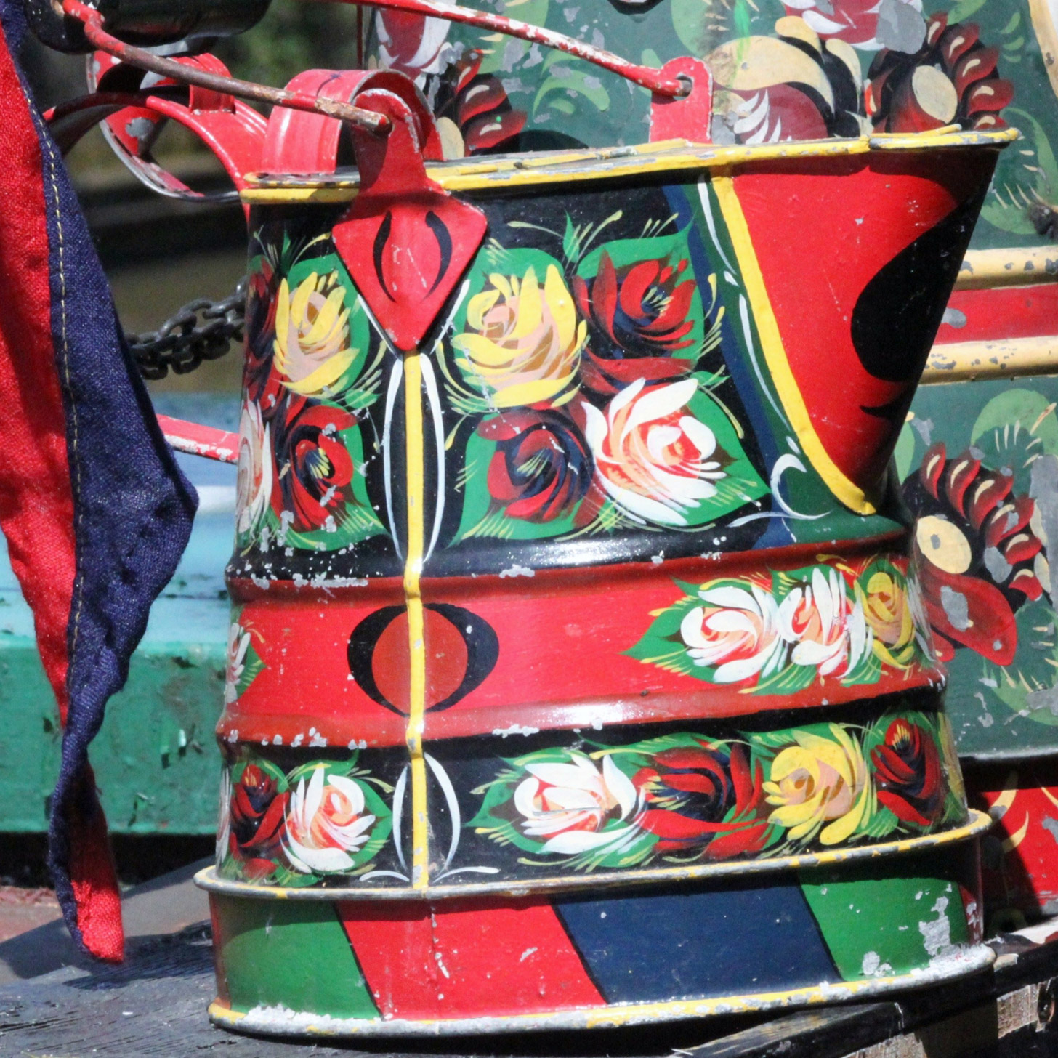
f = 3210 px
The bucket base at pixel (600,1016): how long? 225 mm
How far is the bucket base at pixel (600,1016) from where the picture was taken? 913 mm
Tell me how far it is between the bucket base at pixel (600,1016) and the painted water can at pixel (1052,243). 322 mm
